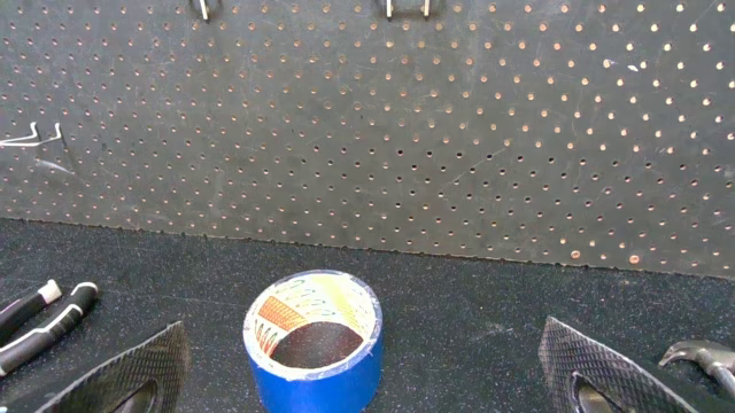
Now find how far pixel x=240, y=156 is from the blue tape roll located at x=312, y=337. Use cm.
18.4 centimeters
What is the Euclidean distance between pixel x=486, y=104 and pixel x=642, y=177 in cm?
14.3 centimeters
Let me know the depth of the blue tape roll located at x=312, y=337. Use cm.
28.9 centimeters
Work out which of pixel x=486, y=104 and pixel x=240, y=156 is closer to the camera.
pixel x=486, y=104
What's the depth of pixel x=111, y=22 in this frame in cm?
32.7 centimeters
